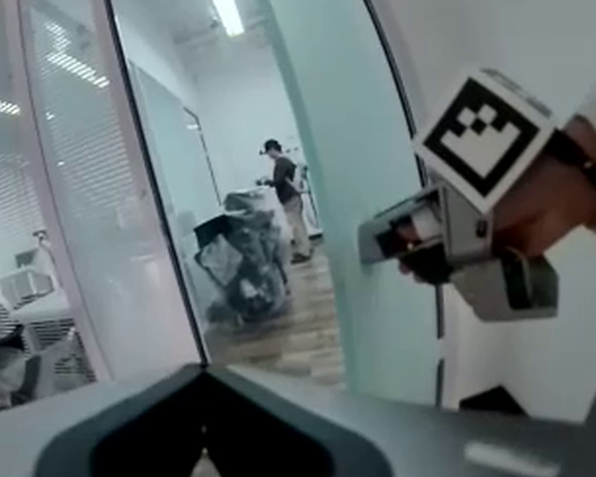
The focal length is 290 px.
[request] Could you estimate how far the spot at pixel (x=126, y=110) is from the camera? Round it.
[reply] Roughly 77 centimetres from the viewpoint.
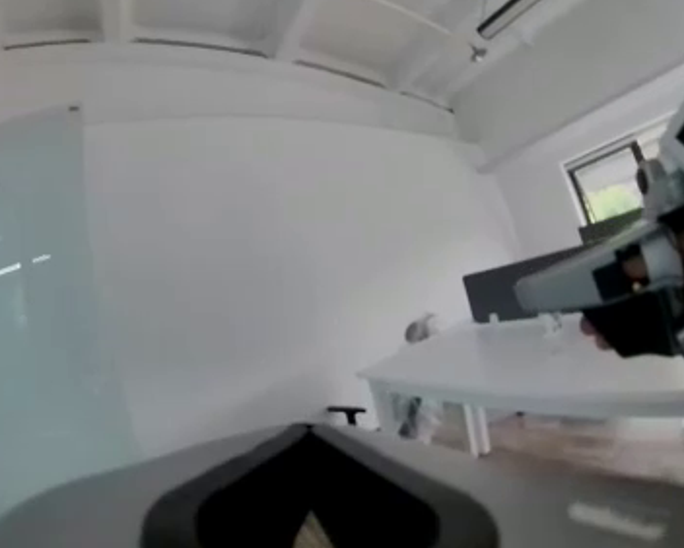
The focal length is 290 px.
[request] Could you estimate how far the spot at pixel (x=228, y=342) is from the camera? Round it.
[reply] Roughly 140 centimetres from the viewpoint.
